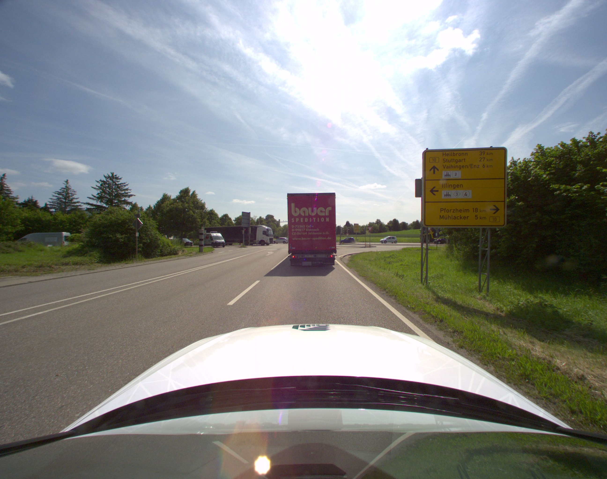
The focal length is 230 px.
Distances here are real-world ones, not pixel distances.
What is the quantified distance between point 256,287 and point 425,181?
21.1ft

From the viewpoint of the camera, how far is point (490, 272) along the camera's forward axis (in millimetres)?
9766

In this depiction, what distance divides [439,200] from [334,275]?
15.1ft

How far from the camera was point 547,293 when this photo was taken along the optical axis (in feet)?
21.2

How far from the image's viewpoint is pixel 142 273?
10.5m

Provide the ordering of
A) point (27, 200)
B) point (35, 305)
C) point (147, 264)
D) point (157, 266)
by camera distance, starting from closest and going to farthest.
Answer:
point (35, 305) < point (157, 266) < point (147, 264) < point (27, 200)

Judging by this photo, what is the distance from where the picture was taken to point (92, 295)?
631 cm

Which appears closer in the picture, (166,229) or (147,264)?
(147,264)

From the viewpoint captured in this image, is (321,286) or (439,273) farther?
(439,273)

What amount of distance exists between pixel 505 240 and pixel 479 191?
267cm

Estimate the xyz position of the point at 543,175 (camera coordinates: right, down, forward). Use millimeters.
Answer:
(8404, -2217, 8088)

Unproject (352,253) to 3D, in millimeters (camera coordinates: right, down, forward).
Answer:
(4317, 1477, 21854)

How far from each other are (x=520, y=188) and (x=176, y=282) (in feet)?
43.7

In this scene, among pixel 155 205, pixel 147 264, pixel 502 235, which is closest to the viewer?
pixel 502 235

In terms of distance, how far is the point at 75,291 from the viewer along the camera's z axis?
22.5 ft

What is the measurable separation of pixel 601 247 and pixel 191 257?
22335mm

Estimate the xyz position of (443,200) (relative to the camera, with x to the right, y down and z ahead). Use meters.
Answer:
(4.40, -1.22, 7.37)

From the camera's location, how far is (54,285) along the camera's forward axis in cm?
783

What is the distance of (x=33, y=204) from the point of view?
4890 centimetres

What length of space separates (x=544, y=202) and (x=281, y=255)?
17.0 metres

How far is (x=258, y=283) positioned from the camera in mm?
7973

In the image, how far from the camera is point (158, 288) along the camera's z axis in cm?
710

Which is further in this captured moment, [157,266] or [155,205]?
[155,205]
